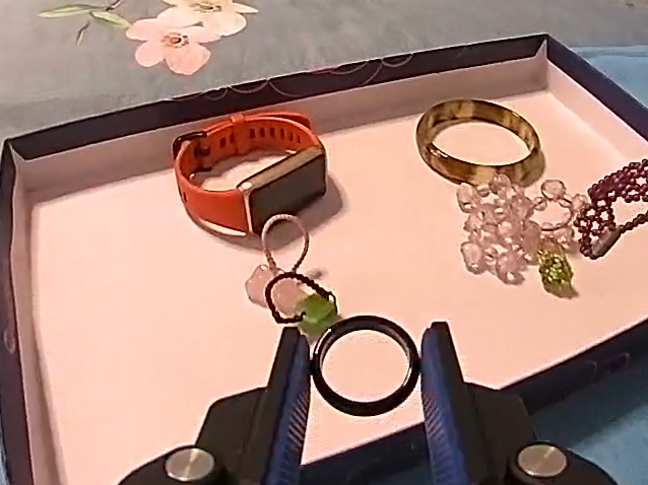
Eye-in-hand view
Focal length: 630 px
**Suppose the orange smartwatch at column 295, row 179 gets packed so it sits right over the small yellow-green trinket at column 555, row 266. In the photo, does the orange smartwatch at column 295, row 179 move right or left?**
right

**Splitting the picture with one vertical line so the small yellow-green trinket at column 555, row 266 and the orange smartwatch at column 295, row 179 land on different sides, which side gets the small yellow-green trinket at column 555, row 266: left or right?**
right

